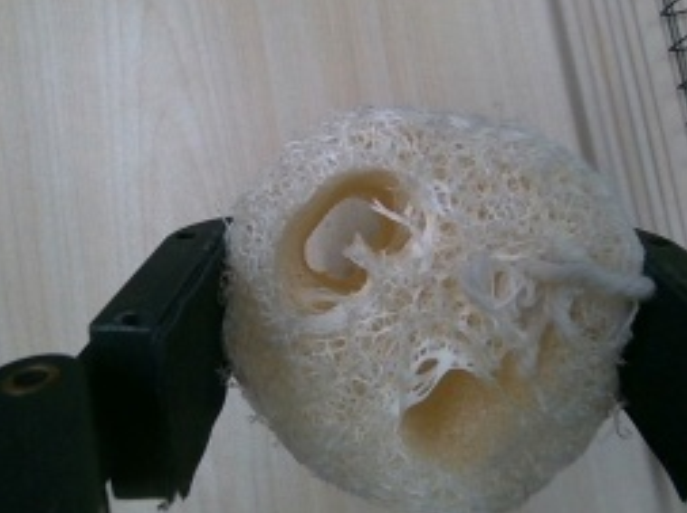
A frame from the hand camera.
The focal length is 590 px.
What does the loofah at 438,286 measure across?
5.2 centimetres
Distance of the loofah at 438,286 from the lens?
6.9 centimetres
